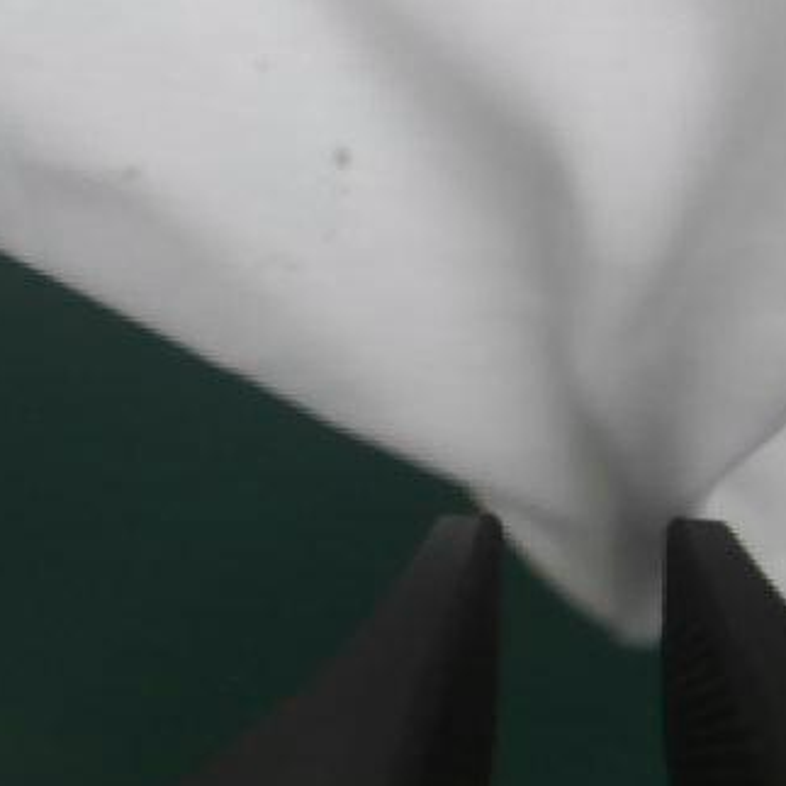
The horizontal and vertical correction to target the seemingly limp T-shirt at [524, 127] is 0.7 centimetres left and 3.8 centimetres up.
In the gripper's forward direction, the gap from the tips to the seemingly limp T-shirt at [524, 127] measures 5.1 centimetres.
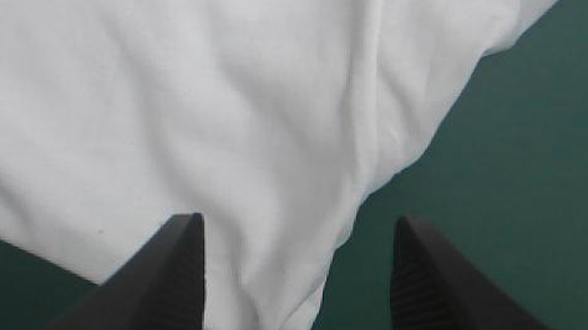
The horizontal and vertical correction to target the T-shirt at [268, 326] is 1.2 centimetres left and 11.2 centimetres down.
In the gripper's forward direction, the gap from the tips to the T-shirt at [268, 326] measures 11.0 centimetres.
